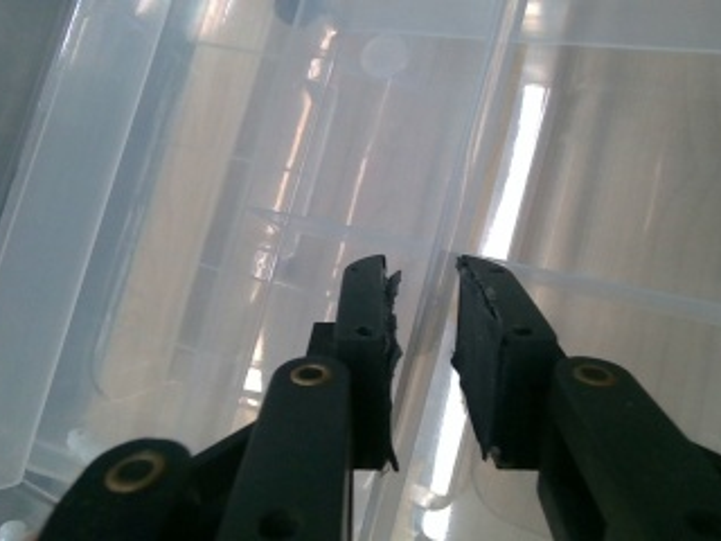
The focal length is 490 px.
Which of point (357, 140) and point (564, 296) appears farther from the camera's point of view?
point (357, 140)

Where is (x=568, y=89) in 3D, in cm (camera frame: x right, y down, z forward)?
(12.0, -10.4, 27.7)

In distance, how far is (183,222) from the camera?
1.180 ft

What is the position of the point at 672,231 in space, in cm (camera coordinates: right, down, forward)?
(16.2, -2.0, 24.8)

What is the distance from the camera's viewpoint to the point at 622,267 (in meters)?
0.25

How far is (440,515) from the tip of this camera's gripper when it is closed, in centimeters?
20.1

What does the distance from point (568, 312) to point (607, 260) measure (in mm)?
34

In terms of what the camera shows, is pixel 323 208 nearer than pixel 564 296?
No

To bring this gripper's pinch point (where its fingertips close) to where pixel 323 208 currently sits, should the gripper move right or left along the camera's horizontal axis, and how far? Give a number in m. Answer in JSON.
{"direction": "left", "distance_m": 0.036}

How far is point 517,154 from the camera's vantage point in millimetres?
281

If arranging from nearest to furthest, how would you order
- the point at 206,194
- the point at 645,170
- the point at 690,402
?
the point at 690,402, the point at 645,170, the point at 206,194

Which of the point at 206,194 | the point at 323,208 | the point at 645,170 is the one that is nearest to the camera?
the point at 645,170

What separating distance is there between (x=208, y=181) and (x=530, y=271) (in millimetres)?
231

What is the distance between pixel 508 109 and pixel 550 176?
4.9 cm

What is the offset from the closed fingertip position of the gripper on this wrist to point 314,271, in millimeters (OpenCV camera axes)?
(-41, -7, 198)

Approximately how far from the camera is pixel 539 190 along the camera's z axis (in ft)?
0.90

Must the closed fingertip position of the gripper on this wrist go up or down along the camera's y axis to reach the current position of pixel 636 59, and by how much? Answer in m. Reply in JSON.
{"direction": "up", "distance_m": 0.125}

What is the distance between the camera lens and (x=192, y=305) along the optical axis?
342 mm

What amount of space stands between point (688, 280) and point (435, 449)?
0.520 feet

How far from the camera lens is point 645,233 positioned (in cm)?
25.2

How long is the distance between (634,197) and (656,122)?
4.3cm

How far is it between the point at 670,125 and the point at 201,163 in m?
0.30

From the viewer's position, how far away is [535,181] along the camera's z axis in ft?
0.91

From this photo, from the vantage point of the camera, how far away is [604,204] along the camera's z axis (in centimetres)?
26.1

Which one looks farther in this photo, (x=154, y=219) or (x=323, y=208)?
(x=154, y=219)

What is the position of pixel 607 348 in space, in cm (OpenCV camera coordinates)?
(12.8, 4.0, 25.0)

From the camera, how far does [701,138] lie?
250 millimetres
